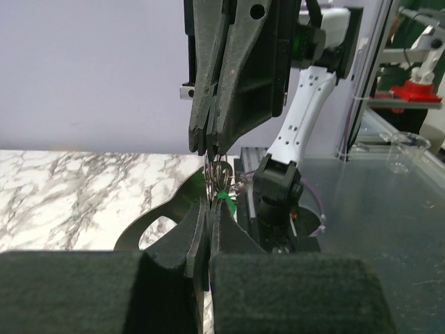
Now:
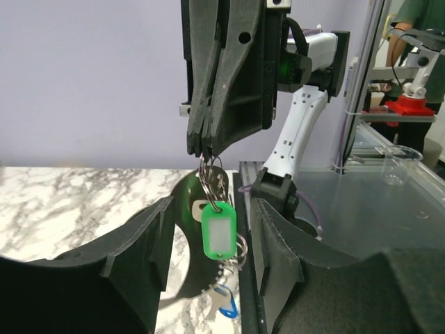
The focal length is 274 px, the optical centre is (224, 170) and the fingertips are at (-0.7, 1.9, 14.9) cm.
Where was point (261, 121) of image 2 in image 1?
[271, 108]
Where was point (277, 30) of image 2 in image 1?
[294, 2]
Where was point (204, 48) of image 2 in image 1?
[209, 23]
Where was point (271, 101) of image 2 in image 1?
[283, 86]
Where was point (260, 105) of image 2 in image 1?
[271, 90]
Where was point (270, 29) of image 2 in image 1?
[286, 1]
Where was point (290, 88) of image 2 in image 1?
[302, 65]
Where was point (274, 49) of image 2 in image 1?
[289, 25]
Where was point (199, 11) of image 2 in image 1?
out of view
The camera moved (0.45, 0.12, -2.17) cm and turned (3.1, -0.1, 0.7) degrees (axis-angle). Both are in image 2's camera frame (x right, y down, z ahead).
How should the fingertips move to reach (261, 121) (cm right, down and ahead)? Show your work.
Same point in image 1: (271, 108)
Lens distortion: small
Corrected for the turn = (271, 108) rotated by (-3.1, 0.1, -0.7) degrees = (270, 123)
Shift in x = 270 - 261 = 9 px, too small to triangulate
Depth ≈ 20.7 cm
Right of the camera = (x - centre x) · depth / focal length = (261 - 224) · 20.7 / 274 = 2.8 cm
Down from the camera = (y - centre y) · depth / focal length = (121 - 170) · 20.7 / 274 = -3.7 cm
From the fingertips = (right, down, depth) - fingertips = (2.8, -3.7, 20.7) - (-0.7, 1.9, 14.9) = (3.5, -5.6, 5.8) cm
Between the fingers? no
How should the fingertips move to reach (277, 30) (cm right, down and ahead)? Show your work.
Same point in image 1: (294, 2)
Lens distortion: small
Corrected for the turn = (294, 2) rotated by (-3.1, 0.1, -0.7) degrees = (290, 21)
Shift in x = 290 - 277 = 13 px
Pixels from centre = 290 - 224 = 66 px
Depth = (focal length · move right - pixels from centre · move ahead) / shift = (274 · 0.45 - 66 · (-2.17)) / 13 = (123.3 - (-143.22)) / 13 = 266.52 / 13 = 20.5 cm
Right of the camera = (x - centre x) · depth / focal length = (277 - 224) · 20.5 / 274 = 4.0 cm
Down from the camera = (y - centre y) · depth / focal length = (30 - 170) · 20.5 / 274 = -10.5 cm
From the fingertips = (right, down, depth) - fingertips = (4.0, -10.5, 20.5) - (-0.7, 1.9, 14.9) = (4.7, -12.4, 5.6) cm
Between the fingers? no
